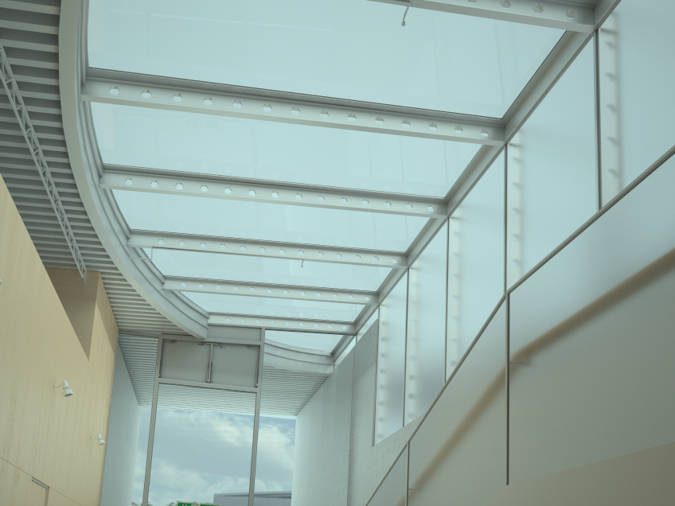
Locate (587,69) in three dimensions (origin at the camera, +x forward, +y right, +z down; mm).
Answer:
(6704, 2180, -1519)

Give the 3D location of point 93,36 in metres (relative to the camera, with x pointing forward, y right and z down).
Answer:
(6.94, -2.21, -1.87)

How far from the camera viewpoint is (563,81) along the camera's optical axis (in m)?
7.12

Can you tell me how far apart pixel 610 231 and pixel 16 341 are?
519 centimetres

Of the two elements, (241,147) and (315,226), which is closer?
(241,147)

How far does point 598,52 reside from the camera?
6574mm

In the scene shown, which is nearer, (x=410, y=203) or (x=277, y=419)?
(x=410, y=203)

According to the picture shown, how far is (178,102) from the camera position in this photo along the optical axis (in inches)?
296

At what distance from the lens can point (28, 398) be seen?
6.48m

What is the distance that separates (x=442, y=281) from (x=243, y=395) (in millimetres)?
5484

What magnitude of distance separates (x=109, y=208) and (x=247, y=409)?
17.2 ft

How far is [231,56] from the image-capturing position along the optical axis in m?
7.22

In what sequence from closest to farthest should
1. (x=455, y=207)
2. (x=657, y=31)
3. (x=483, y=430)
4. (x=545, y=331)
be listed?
1. (x=545, y=331)
2. (x=483, y=430)
3. (x=657, y=31)
4. (x=455, y=207)

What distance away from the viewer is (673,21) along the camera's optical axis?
556 centimetres

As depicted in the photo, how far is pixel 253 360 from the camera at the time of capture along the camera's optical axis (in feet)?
44.6

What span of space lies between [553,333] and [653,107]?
10.4 feet

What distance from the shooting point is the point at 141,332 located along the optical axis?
13.3 meters

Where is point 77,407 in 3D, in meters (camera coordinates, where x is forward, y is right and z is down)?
(9.11, -3.60, 2.06)

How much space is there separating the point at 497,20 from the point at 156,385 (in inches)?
351

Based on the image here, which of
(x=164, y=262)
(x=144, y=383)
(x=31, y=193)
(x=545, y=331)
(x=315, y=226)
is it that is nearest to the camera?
(x=545, y=331)

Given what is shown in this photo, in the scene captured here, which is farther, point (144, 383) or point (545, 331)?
point (144, 383)

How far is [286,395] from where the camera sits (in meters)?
13.4

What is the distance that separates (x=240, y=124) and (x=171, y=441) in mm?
6798
